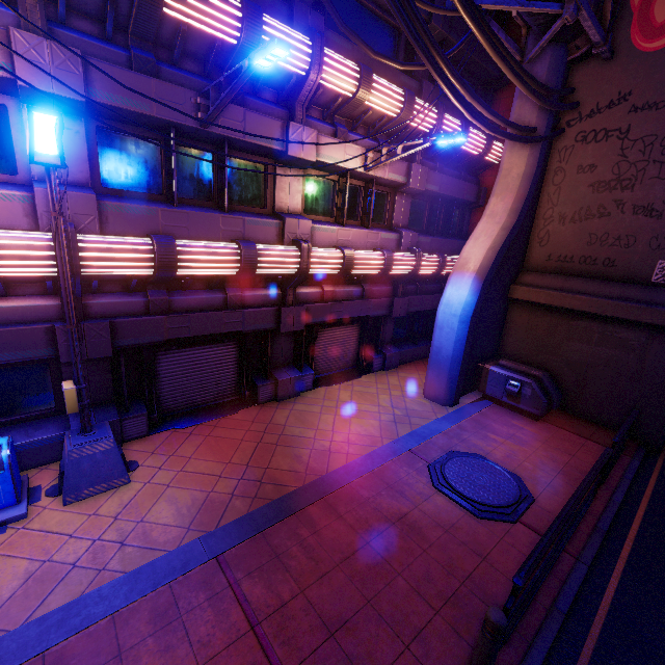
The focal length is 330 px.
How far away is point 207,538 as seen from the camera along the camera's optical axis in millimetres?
5605

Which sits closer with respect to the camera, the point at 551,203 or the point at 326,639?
the point at 326,639

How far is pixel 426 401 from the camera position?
1122cm

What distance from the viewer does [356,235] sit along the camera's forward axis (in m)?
10.8

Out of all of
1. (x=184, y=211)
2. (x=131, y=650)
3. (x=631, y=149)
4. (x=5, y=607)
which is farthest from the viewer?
(x=631, y=149)

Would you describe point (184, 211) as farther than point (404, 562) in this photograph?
Yes

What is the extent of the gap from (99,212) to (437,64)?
7141 millimetres

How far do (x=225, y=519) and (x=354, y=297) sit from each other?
7935 mm

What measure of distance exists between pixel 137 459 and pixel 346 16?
12.7 metres

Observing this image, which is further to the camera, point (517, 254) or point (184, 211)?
point (517, 254)

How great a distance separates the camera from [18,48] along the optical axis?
5.13m

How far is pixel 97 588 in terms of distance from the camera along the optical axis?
4.71 metres

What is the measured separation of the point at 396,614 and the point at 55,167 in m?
7.97

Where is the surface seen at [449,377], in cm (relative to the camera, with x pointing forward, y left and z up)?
(1073, -377, -146)

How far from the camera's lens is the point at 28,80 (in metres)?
5.29

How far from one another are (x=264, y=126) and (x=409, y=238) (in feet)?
21.0

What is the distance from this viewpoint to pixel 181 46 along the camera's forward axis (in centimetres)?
655

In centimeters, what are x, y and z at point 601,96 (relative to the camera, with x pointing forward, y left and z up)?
(1005, -812, 715)

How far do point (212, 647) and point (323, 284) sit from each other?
8791mm

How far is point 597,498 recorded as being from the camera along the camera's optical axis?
739 cm

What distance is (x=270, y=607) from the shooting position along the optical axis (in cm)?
469

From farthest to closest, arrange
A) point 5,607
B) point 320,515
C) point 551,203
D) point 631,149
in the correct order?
point 551,203 > point 631,149 > point 320,515 > point 5,607

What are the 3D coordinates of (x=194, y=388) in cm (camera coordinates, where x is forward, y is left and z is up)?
(922, 382, -154)
